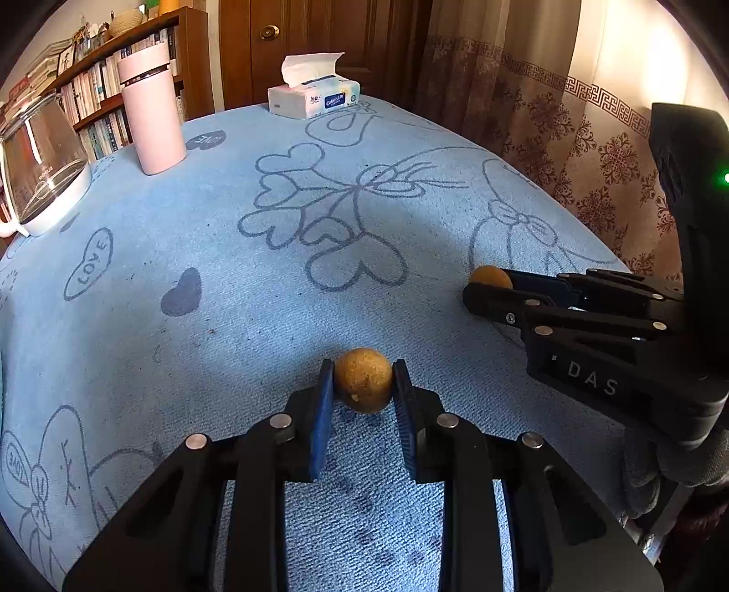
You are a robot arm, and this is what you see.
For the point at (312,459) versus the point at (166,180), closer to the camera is the point at (312,459).
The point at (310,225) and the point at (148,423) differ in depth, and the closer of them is the point at (148,423).
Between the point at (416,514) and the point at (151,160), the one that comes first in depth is the point at (416,514).
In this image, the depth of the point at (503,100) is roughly 0.612 meters.
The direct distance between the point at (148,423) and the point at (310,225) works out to 0.162 meters.
